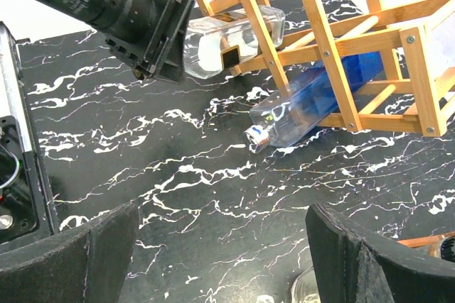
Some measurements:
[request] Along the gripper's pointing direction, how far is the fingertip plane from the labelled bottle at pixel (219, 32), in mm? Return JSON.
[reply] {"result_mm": 348}
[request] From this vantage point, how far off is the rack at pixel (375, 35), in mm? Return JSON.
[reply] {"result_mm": 333}
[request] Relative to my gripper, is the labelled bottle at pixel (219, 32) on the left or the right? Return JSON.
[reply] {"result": "left"}
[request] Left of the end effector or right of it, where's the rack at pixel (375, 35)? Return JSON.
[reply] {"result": "right"}
